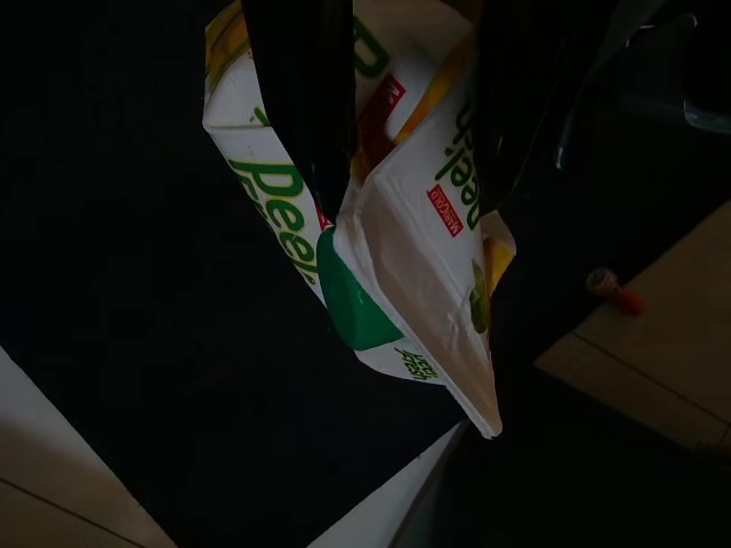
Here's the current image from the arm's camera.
Question: Based on this photo, what's the distance between the spot at pixel (701, 234) and the spot at pixel (441, 202)?
[A] 77.1 cm
[B] 251.6 cm
[C] 139.2 cm
Answer: A

Question: Need to know how much deeper the spot at pixel (690, 412) is than the spot at pixel (441, 202).
[A] 168.8 cm
[B] 279.7 cm
[C] 61.4 cm
[D] 101.8 cm
Answer: C

Question: Need the closer of the spot at pixel (396, 121) and the spot at pixel (701, 234) to the camera.
[A] the spot at pixel (701, 234)
[B] the spot at pixel (396, 121)
Answer: B

Question: When you look at this picture and think about how far things are from the camera, which would you say is nearer, the spot at pixel (226, 393) or the spot at pixel (266, 171)?
[A] the spot at pixel (226, 393)
[B] the spot at pixel (266, 171)
Answer: B

